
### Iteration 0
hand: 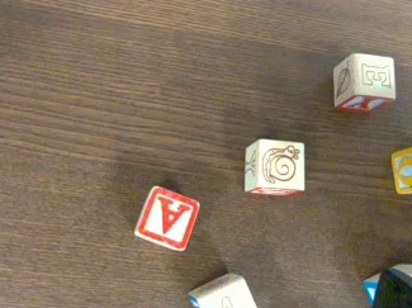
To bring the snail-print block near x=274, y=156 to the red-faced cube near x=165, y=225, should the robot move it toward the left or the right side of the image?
left
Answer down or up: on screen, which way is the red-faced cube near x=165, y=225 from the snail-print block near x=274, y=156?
down

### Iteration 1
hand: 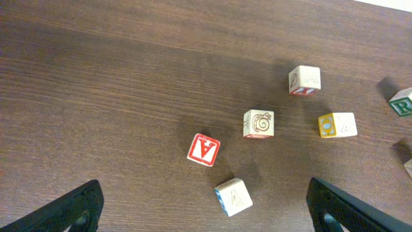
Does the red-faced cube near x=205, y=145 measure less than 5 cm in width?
yes
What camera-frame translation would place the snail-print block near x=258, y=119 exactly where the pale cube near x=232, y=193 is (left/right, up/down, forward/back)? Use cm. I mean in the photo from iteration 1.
left by 3.5, down by 8.4, back by 2.3
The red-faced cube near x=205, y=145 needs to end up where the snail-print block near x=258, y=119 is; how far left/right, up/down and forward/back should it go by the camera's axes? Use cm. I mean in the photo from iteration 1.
right by 6.6, up by 3.1, forward by 1.5
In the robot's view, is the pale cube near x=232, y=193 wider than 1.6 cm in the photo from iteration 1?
yes
